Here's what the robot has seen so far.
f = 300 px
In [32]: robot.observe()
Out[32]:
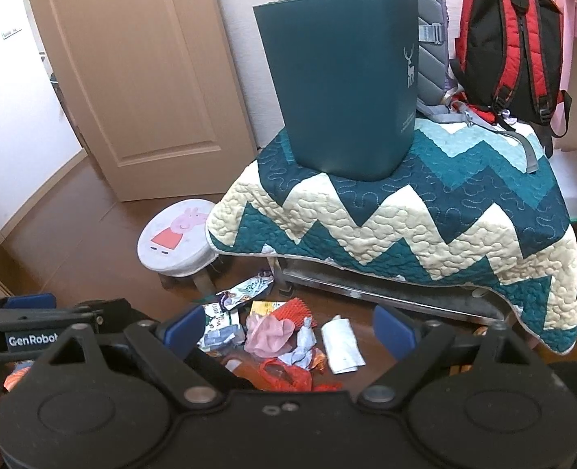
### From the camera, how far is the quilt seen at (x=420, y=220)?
0.431 m

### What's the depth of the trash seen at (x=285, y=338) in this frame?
0.670 m

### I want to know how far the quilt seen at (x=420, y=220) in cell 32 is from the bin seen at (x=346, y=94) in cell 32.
0.216 m

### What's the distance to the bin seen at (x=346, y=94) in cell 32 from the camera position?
0.382 m

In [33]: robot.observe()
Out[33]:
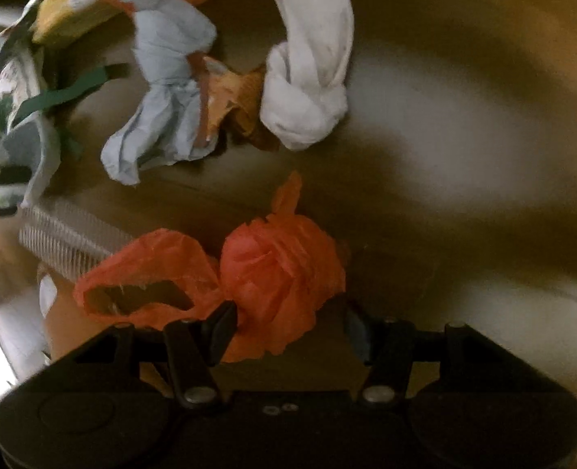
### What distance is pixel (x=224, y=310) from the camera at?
0.115 m

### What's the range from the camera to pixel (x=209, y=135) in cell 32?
1.023 m

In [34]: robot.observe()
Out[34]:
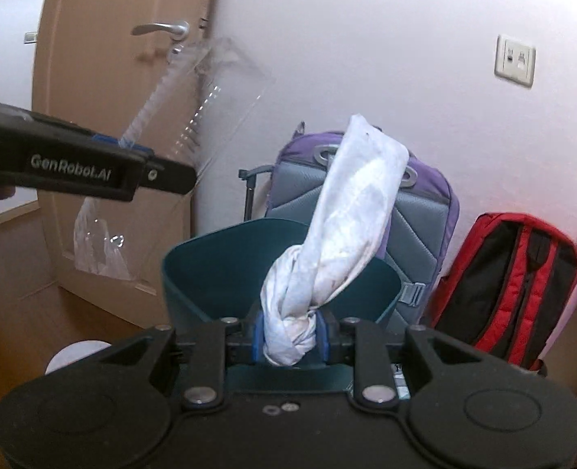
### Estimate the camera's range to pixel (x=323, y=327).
0.108 m

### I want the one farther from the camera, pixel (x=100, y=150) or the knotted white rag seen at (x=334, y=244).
the knotted white rag seen at (x=334, y=244)

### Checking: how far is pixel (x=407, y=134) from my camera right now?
0.553 m

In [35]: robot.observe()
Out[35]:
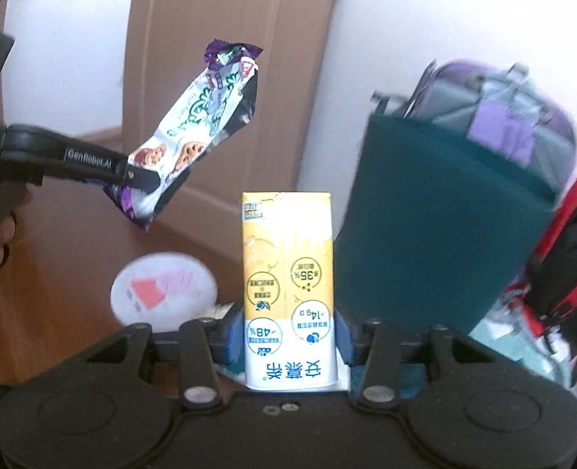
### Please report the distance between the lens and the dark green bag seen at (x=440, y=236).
0.233 m

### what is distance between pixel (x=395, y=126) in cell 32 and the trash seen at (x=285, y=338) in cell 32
0.505 m

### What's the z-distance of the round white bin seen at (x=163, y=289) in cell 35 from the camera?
0.695 m

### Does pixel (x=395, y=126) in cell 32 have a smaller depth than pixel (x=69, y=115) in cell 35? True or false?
true

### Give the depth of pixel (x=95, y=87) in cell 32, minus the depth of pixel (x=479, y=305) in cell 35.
0.672 m

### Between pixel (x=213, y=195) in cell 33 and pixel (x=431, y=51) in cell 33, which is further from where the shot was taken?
pixel (x=213, y=195) in cell 33

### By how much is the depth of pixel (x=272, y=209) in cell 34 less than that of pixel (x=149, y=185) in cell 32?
0.743 m

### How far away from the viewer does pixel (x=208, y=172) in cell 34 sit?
0.817 m

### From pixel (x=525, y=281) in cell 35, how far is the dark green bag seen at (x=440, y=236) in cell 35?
0.394 m

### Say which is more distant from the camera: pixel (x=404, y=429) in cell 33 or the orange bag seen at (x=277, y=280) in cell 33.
the orange bag seen at (x=277, y=280) in cell 33

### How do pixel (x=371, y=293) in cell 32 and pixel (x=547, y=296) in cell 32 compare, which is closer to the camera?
pixel (x=547, y=296) in cell 32

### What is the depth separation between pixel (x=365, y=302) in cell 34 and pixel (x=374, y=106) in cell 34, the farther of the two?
0.179 m

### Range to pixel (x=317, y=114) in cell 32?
0.436 m

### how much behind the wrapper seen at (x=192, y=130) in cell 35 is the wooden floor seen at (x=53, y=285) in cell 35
0.585 m

